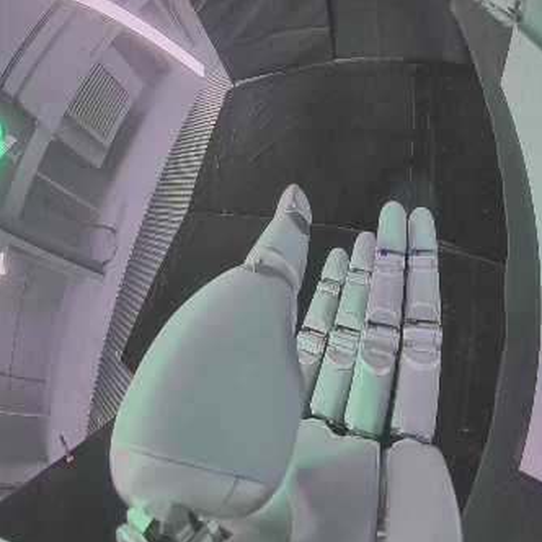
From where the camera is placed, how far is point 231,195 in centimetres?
101.4

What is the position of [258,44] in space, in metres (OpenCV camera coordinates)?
(-0.060, -1.038, 1.026)

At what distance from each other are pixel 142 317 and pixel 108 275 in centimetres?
63.8

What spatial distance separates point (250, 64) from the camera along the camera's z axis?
115.3cm

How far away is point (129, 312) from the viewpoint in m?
1.162

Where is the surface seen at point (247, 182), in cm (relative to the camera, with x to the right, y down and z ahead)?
(-10.8, -33.0, 99.2)

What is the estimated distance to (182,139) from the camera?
1437mm

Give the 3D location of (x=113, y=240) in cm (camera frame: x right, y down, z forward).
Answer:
(-118.0, -19.9, 140.7)

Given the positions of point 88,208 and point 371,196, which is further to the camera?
point 88,208

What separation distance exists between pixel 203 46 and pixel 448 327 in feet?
8.179

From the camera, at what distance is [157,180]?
146.1 centimetres

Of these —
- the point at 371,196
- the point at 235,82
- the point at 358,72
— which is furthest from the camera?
the point at 235,82

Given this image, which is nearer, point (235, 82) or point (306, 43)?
point (306, 43)

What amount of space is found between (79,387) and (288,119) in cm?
196.5

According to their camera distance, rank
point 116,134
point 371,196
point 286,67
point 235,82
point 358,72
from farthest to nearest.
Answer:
point 116,134 → point 235,82 → point 286,67 → point 358,72 → point 371,196

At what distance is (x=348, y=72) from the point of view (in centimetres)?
92.6

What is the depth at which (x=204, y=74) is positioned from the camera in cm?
167.0

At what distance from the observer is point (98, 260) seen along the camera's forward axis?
1406 mm

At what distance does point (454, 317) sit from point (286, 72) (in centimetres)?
127.6

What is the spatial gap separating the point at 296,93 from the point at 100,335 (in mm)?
1742

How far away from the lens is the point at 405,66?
801 millimetres

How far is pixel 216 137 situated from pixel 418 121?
1.052 m
